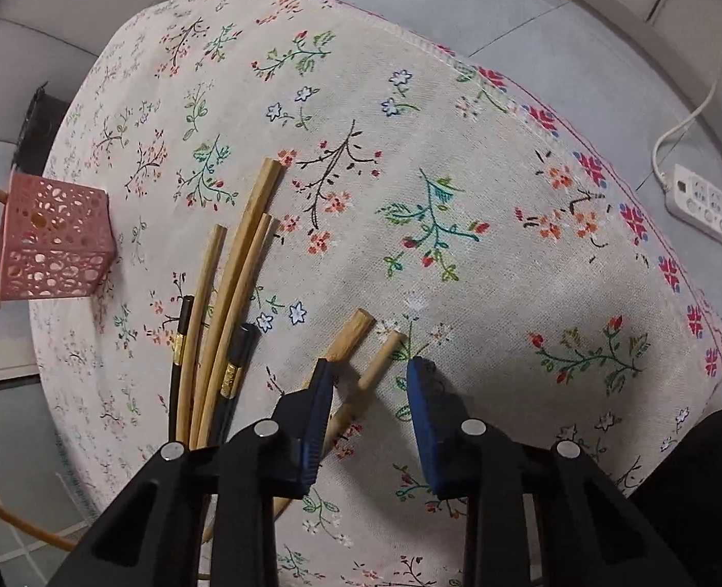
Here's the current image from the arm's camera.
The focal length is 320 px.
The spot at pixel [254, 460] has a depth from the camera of 65 millimetres.
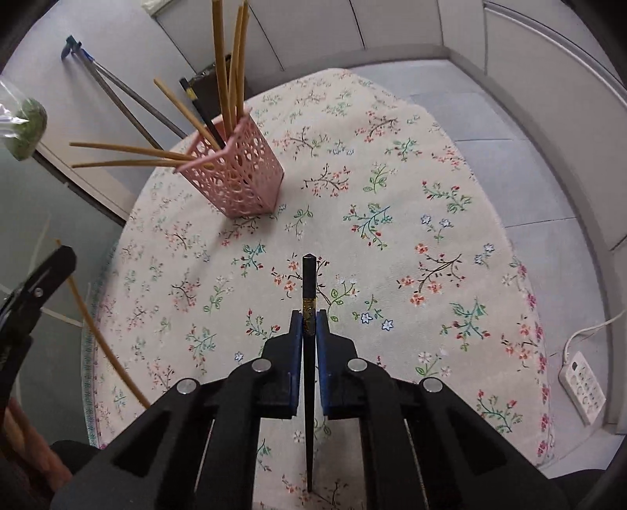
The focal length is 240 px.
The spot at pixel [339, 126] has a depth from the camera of 285 millimetres.
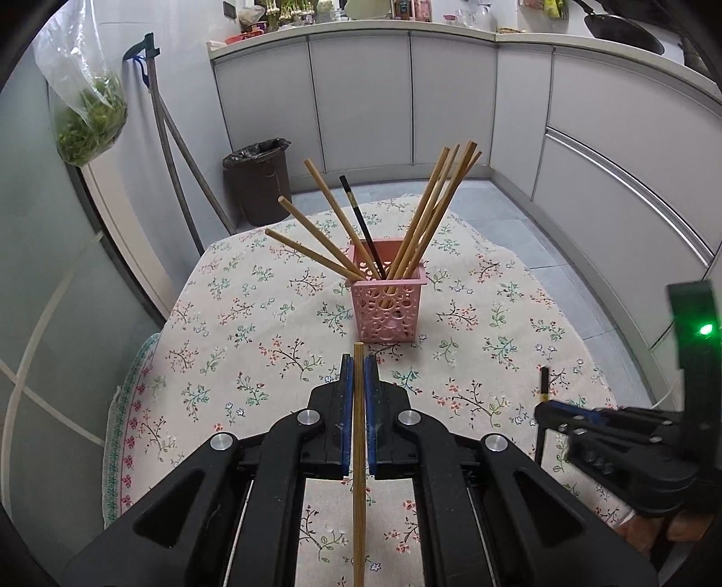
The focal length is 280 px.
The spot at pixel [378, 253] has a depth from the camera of 311 millimetres.
